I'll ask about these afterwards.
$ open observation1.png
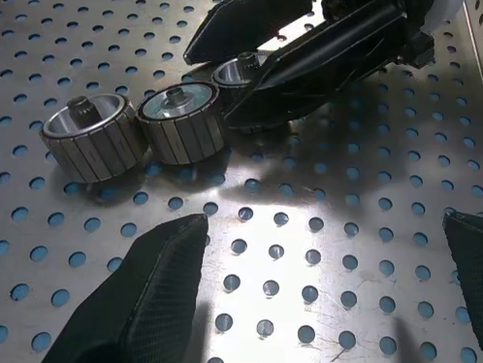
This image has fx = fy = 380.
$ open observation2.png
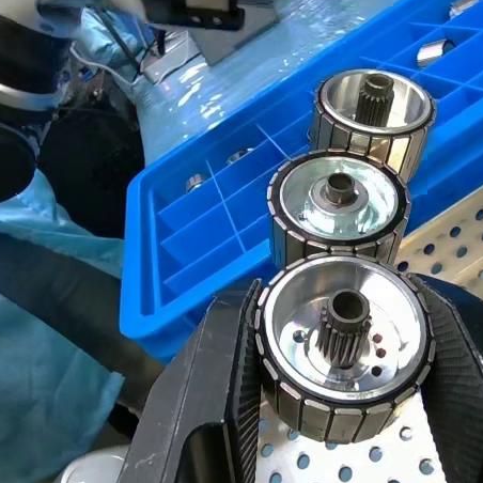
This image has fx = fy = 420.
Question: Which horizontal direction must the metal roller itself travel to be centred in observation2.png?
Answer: left

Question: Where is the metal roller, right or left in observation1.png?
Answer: left

